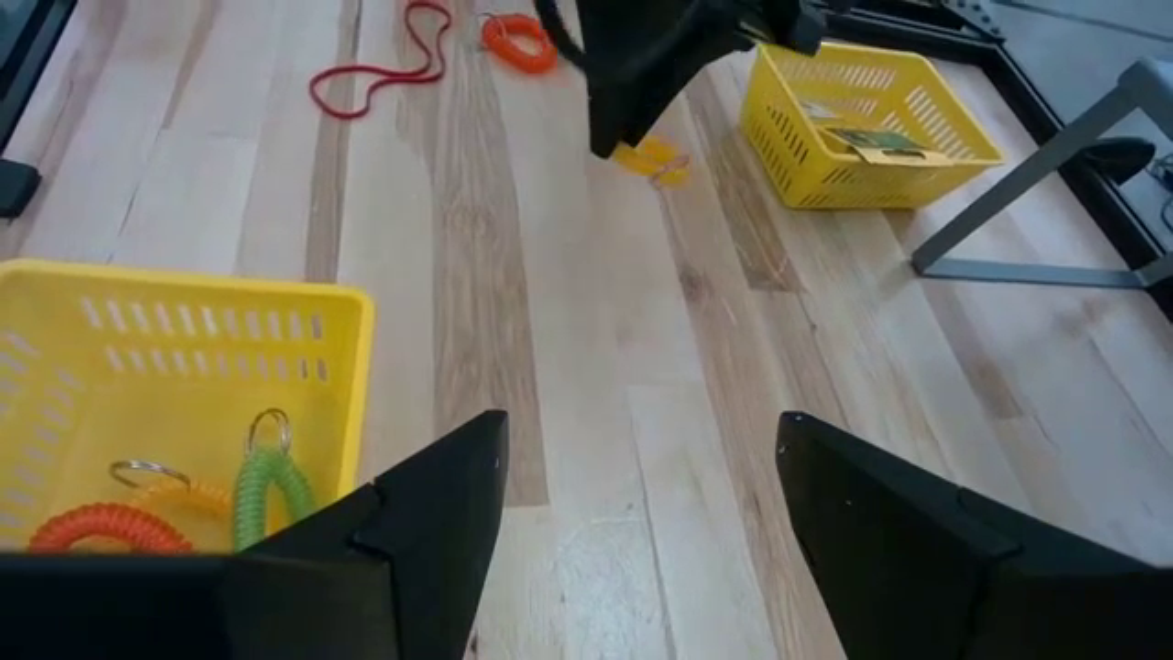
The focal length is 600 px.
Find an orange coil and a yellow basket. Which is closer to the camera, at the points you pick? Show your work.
Orange coil: pixel (116, 521), depth ≈ 17.6 cm
Yellow basket: pixel (873, 85), depth ≈ 44.2 cm
Depths: 17.6 < 44.2
Closer: orange coil
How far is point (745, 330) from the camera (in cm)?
32.7
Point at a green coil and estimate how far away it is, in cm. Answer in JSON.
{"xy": [270, 468], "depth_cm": 20.6}
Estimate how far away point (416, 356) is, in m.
0.267
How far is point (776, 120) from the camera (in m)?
0.382
